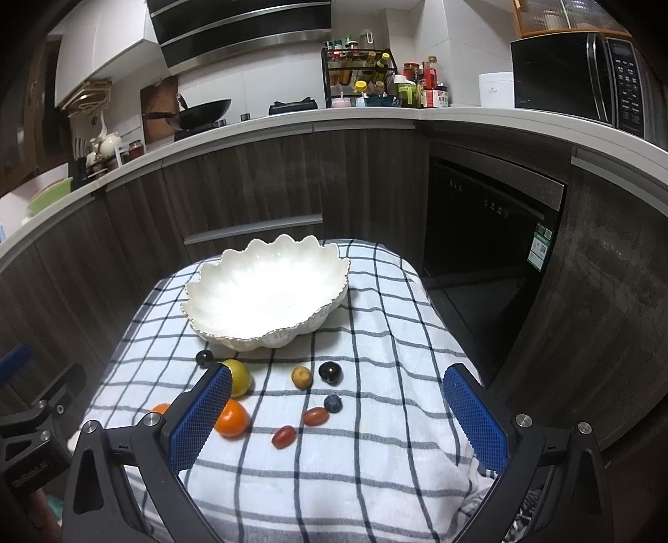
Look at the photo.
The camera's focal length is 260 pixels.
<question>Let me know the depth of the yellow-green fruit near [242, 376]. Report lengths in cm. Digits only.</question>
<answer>28.5</answer>
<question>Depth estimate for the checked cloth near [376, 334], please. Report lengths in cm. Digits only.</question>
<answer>36.1</answer>
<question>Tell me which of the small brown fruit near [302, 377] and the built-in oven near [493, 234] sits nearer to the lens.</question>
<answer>small brown fruit</answer>
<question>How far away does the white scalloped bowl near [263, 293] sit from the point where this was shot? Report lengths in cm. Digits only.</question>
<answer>46.7</answer>
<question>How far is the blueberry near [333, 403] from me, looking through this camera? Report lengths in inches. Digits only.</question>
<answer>10.5</answer>
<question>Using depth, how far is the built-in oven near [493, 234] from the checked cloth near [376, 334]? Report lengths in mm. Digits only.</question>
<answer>407</answer>
